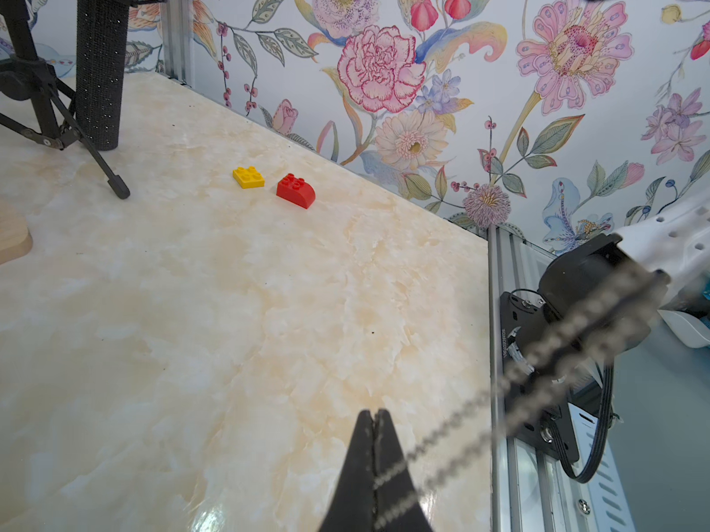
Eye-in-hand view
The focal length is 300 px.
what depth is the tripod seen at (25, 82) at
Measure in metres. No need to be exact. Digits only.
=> 0.29
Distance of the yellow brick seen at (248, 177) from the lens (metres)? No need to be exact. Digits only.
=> 0.42
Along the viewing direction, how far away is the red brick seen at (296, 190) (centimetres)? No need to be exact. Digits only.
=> 42
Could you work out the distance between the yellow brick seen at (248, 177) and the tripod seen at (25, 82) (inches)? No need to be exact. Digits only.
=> 8
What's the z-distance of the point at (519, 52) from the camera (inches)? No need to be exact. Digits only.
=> 18
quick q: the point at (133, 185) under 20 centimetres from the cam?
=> No.
